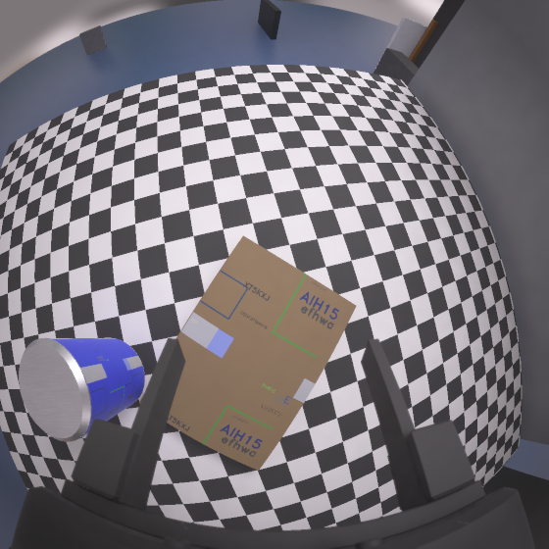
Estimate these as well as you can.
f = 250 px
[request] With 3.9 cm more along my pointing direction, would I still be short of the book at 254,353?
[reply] yes
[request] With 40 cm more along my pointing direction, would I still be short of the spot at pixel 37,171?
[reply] no
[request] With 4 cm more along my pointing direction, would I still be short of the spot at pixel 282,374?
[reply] yes
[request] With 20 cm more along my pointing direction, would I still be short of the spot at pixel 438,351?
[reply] no
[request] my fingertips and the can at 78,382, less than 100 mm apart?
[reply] no
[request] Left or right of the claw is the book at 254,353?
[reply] left
